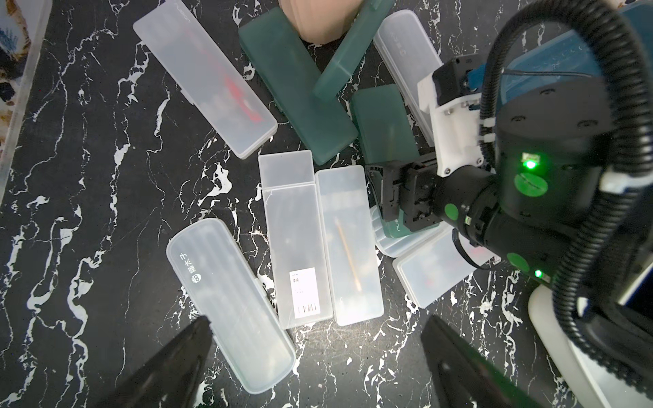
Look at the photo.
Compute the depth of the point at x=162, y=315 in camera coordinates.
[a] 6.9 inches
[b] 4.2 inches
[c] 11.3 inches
c

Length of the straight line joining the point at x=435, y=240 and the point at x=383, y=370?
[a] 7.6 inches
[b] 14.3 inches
a

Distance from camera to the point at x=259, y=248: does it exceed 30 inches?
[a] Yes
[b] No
b

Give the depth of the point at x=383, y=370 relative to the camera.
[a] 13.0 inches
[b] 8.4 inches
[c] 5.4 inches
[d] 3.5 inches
a

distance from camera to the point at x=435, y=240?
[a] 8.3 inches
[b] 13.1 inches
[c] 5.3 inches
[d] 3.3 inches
b

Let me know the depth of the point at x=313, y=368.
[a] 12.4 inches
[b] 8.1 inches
a

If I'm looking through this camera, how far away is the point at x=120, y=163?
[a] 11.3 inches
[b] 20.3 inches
a

